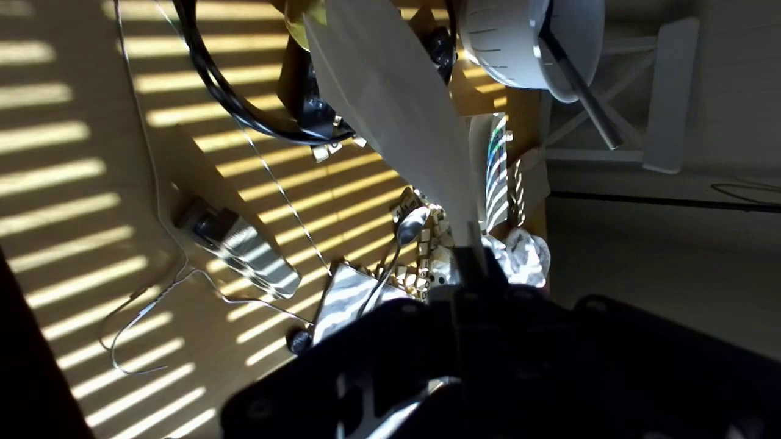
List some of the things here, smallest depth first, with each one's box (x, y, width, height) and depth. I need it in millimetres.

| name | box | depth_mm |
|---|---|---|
| black cable | [173, 0, 283, 145] | 452 |
| metal spoon | [358, 206, 72, 110] | 669 |
| crumpled plastic wrapper | [431, 229, 119, 59] | 863 |

